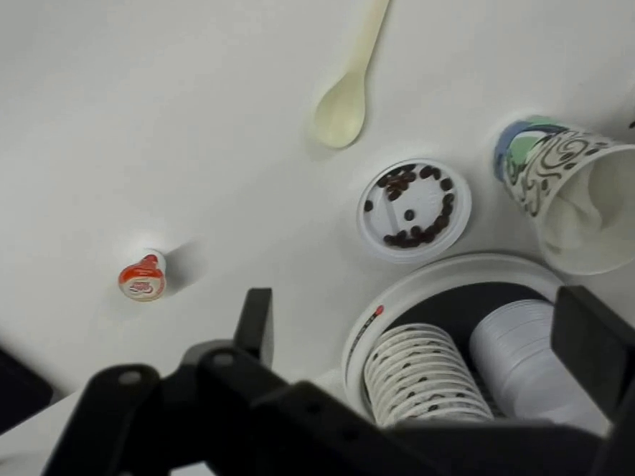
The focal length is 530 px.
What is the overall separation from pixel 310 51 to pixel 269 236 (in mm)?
145

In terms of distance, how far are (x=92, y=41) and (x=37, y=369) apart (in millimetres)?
288

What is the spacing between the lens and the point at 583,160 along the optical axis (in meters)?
0.301

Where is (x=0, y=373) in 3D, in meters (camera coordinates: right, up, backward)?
(-0.263, -0.113, -0.437)

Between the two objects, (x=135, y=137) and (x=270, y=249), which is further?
(x=270, y=249)

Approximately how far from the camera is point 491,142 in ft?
1.330

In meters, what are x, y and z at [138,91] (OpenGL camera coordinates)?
(-0.120, 0.098, -0.353)

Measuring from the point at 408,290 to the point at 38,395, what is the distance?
0.331 m

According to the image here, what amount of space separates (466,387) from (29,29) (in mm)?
388

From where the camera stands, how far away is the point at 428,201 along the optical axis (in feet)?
1.387

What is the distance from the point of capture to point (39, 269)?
40.8cm

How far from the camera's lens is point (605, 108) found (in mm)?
405

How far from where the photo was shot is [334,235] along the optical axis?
428 millimetres

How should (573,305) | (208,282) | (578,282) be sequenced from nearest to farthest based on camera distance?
1. (573,305)
2. (208,282)
3. (578,282)

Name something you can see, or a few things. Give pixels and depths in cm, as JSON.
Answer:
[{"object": "white counter", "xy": [199, 155], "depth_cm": 38.0}, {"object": "coffee lid", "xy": [423, 203], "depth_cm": 42.3}, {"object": "little red-topped creamer pod", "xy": [141, 282], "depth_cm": 39.1}, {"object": "round tray", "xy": [485, 269], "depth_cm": 43.6}, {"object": "pale spoon", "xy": [342, 112], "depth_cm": 36.9}]

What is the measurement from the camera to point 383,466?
0.075 m

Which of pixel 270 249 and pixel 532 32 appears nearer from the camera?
pixel 532 32

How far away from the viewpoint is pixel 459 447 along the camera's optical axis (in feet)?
0.296
